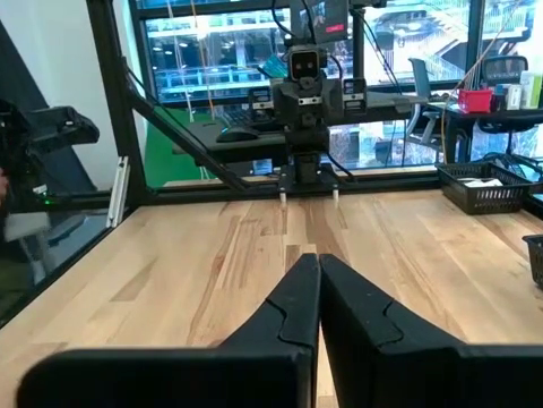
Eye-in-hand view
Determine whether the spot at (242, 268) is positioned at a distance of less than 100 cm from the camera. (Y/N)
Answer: Y.
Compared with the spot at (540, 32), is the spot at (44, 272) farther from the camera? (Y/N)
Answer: N.
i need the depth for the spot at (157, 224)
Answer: Approximately 67 cm.
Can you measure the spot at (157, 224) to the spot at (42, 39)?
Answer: Approximately 291 cm.
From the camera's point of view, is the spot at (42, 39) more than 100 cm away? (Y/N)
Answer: Y.
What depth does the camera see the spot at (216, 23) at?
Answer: Approximately 341 cm.
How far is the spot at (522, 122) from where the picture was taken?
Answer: Approximately 258 cm.
